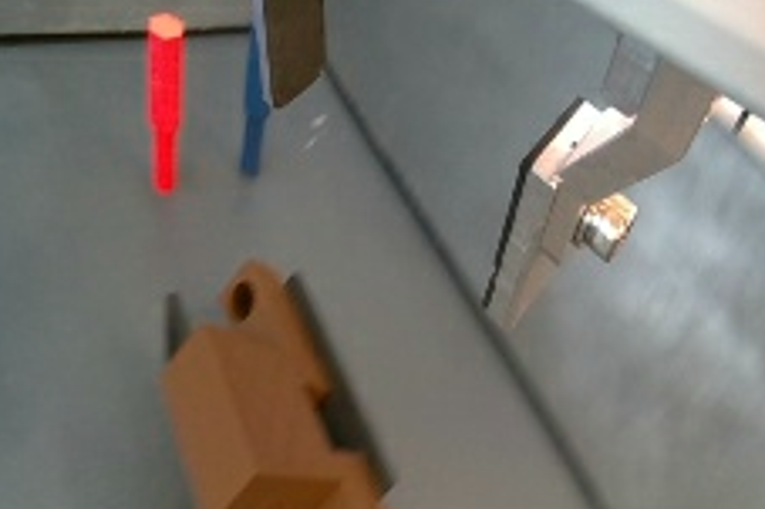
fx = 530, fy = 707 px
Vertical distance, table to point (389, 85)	3.2 centimetres
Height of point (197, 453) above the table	7.7 centimetres
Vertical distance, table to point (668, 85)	25.2 centimetres
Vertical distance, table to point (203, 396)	8.6 centimetres
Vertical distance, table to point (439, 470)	0.0 centimetres
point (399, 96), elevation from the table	3.3 centimetres
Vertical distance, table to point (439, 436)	0.0 centimetres
